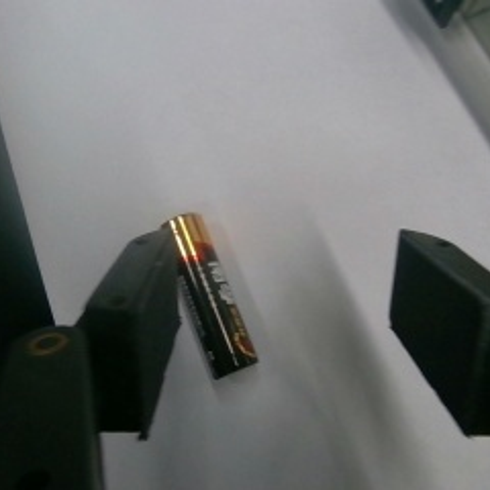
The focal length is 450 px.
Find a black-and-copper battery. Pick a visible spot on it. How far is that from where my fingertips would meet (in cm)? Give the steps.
Where the fingertips would meet: at (279, 270), depth ~ 11.2 cm
Black-and-copper battery: at (217, 317), depth ~ 12.6 cm
Ahead = object depth - fingertip depth = 12.6 - 11.2 = 1.4 cm
Right of the fingertips ~ -1.6 cm
Down from the fingertips ~ 1.4 cm
Total distance = sqrt(ahead**2 + right**2 + down**2) = sqrt(1.4**2 + (-1.6)**2 + 1.4**2) = 2.5 cm
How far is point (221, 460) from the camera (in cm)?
13.1
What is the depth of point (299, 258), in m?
0.142
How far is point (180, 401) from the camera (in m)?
0.136
